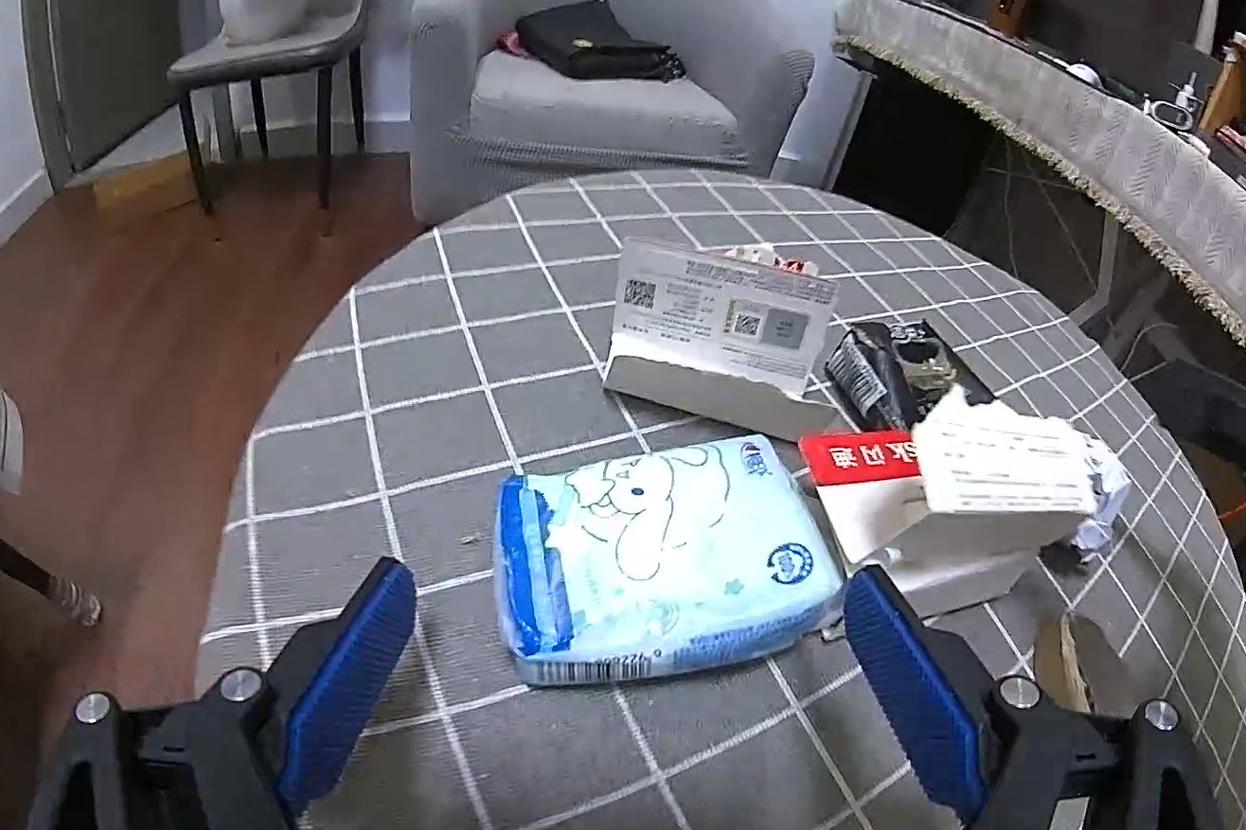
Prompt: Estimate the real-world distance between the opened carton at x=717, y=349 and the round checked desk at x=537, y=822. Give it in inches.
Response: The distance is about 6.4 inches.

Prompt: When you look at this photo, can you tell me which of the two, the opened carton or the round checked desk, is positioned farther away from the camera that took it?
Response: The farther one is the opened carton.

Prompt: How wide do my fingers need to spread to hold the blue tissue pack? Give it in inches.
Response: About 3.0 inches, judging by the image.

